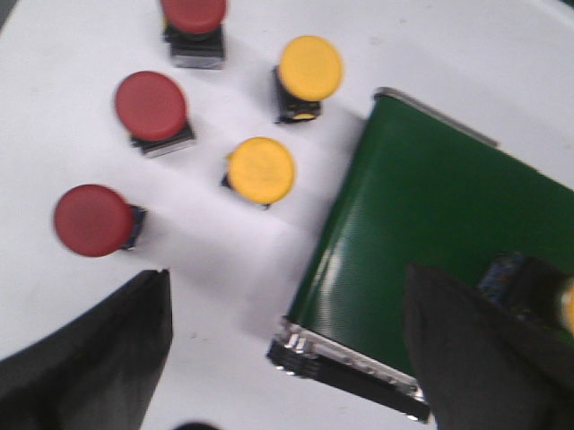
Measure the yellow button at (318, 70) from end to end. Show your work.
Real size ≈ 3.7 cm
Edge pixels: (280, 58), (341, 78)
Size in pixels = √((341 − 280)² + (78 − 58)²) = 64 px
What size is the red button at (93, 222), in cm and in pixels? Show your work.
Real size ≈ 3.7 cm
Edge pixels: (93, 184), (93, 256)
Size in pixels = 256 − 184 = 72 px
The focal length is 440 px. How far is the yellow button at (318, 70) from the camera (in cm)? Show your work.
Depth = focal length × real size / size in pixels = 440 × 3.7 / 64 = 25.4 cm
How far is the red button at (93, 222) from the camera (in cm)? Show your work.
Depth = focal length × real size / size in pixels = 440 × 3.7 / 72 = 22.6 cm
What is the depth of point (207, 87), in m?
0.318
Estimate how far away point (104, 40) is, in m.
0.309
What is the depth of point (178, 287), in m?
0.304
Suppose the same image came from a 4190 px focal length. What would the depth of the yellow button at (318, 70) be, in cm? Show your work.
Depth = focal length × real size / size in pixels = 4190 × 3.7 / 64 = 242.2 cm
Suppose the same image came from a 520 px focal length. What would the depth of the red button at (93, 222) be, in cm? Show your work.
Depth = focal length × real size / size in pixels = 520 × 3.7 / 72 = 26.7 cm
